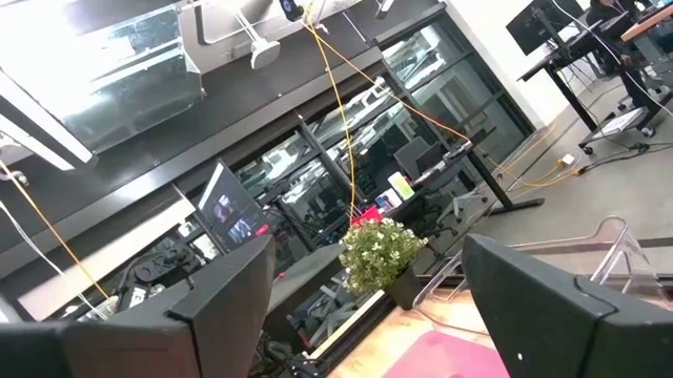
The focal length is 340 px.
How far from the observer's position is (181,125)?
330.7 cm

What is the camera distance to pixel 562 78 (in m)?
3.390

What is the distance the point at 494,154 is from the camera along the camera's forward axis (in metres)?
4.669

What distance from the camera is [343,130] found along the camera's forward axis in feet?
13.086

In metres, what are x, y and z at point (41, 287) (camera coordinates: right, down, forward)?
(-2.491, 0.815, 2.791)

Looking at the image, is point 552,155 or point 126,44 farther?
point 552,155

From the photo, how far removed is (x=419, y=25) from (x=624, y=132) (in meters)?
2.743

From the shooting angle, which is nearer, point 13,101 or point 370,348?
point 370,348

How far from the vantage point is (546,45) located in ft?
10.299

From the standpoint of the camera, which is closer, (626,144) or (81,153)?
(81,153)

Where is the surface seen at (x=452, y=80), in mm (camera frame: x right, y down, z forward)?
(1497, -1482, 4658)

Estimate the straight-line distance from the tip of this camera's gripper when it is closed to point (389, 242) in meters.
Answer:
0.634

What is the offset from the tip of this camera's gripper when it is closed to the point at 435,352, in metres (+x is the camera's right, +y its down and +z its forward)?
(0.119, 0.210, 0.366)

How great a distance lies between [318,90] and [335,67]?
1.404 feet

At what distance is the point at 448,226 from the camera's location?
400.6cm

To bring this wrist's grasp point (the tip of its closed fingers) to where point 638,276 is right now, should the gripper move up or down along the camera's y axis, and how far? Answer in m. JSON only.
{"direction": "down", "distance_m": 0.074}

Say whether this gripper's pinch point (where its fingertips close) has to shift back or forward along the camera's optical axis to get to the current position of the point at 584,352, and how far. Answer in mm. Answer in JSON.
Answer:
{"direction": "back", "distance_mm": 48}

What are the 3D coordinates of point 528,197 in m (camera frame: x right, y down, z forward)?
(1.770, 0.089, 3.250)

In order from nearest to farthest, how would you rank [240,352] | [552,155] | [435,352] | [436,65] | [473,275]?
[240,352]
[473,275]
[435,352]
[552,155]
[436,65]

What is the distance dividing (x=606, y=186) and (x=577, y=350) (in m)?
3.098

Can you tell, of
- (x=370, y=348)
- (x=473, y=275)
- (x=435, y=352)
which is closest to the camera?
(x=473, y=275)

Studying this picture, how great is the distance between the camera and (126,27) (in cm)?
217.9

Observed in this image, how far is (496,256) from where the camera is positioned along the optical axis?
88 millimetres

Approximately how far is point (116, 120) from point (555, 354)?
338.5 centimetres

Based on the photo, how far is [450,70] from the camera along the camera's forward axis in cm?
466.6

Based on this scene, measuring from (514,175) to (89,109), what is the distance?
4.265 m

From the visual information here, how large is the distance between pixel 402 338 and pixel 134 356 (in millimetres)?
703
